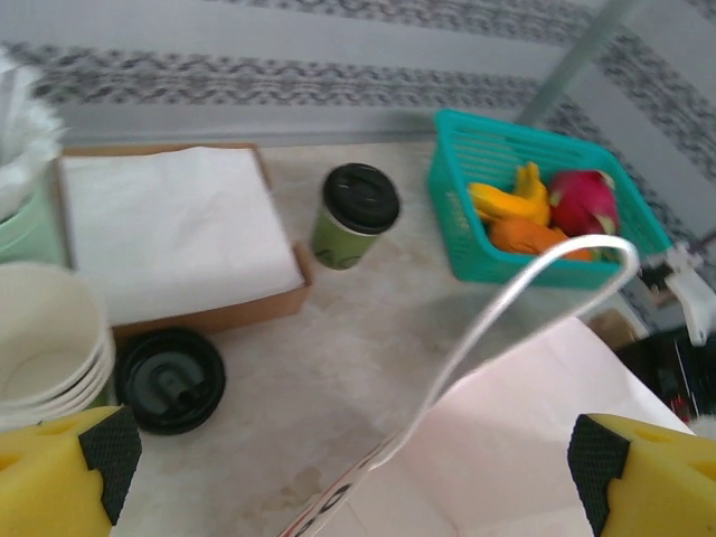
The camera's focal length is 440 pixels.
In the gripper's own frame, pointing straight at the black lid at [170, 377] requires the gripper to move down.
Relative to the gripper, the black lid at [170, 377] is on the left.
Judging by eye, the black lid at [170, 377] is 38.7 centimeters from the camera.
